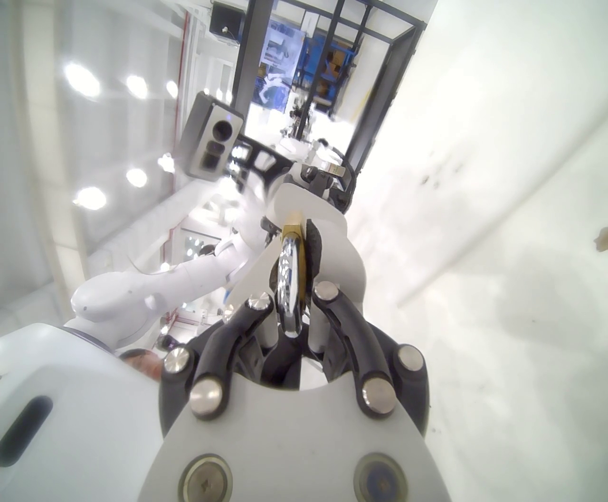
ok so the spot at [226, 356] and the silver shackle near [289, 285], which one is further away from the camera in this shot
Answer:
silver shackle near [289, 285]
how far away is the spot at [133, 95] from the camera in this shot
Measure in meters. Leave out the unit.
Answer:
3.617
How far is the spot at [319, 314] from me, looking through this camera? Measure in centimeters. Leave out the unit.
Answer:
8.8
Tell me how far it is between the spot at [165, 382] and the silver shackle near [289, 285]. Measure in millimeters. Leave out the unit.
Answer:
52
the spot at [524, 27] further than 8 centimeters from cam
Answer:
Yes
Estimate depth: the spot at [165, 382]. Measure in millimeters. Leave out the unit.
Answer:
67
